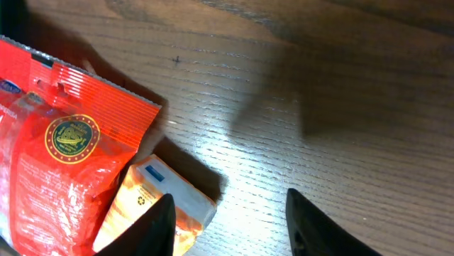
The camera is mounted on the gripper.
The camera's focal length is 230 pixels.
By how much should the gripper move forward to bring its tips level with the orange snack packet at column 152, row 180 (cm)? The orange snack packet at column 152, row 180 is 2.9 centimeters ahead.
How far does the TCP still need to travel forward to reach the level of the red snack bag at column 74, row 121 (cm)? I'd say 4.5 centimeters.
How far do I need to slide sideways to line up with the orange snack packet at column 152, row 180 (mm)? About 39 millimeters left.
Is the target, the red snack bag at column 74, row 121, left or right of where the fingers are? Pretty sure it's left.
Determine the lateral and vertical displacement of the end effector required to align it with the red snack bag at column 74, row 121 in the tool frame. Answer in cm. It's 8.4 centimeters left and 2.1 centimeters up.
